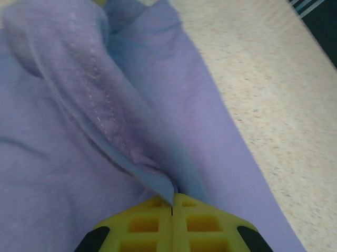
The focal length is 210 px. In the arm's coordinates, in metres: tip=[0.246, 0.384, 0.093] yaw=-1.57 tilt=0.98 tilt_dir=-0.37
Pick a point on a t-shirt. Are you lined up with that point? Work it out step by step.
T-shirt: at (63, 173)
Where the gripper would land, going straight down: (123, 211)
Offset right in the picture ≈ -0.046 m
Offset up in the picture ≈ 0.024 m
Picture right, in the arm's axes = (cos(yaw), sin(yaw)) = (cos(-1.57), sin(-1.57)) = (0.001, -1.000)
Picture up, in the arm's axes = (-sin(yaw), cos(yaw)) = (1.000, 0.001)
Move = offset right × picture right + offset up × picture up = -0.046 × (0.001, -1.000) + 0.024 × (1.000, 0.001) = (0.024, 0.046) m
Target = tip + move = (0.246, 0.384) + (0.024, 0.046) = (0.270, 0.430) m
Distance to move = √(0.024² + 0.046²) = 0.052 m
Lined up (within 0.02 m)? 0.052 ≥ 0.02, so no
